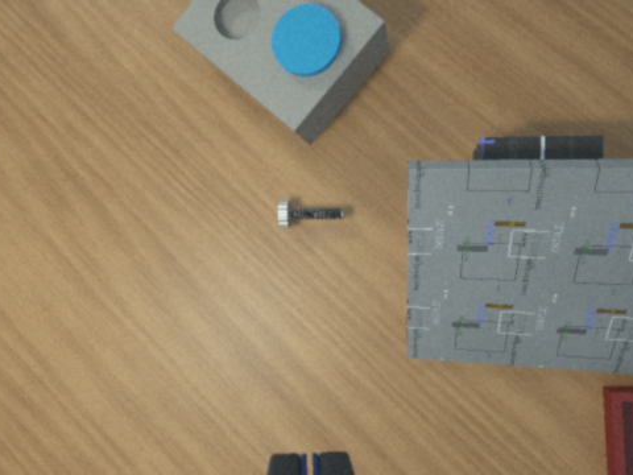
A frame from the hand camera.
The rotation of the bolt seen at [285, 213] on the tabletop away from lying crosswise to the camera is 1°.
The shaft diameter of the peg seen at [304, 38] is 4.1 cm.
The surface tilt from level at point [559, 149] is 0°.
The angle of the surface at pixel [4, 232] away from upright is 90°.
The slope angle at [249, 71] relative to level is 0°.
